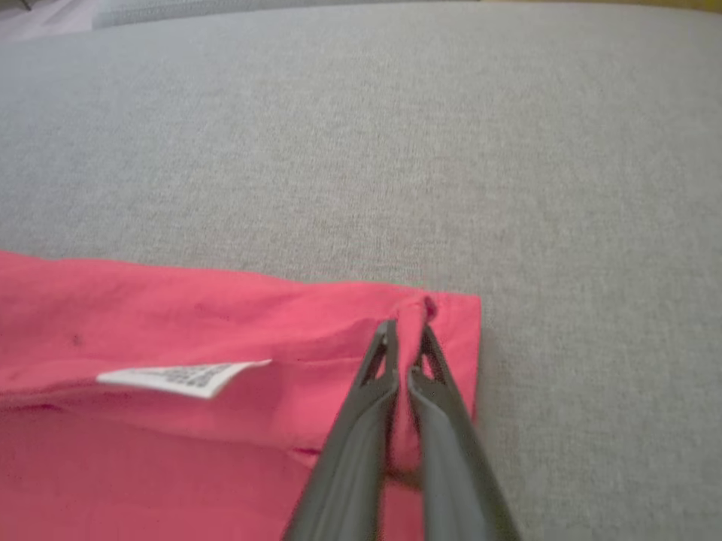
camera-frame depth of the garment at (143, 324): 156 mm
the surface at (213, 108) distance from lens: 248 mm
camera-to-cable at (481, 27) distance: cable not visible
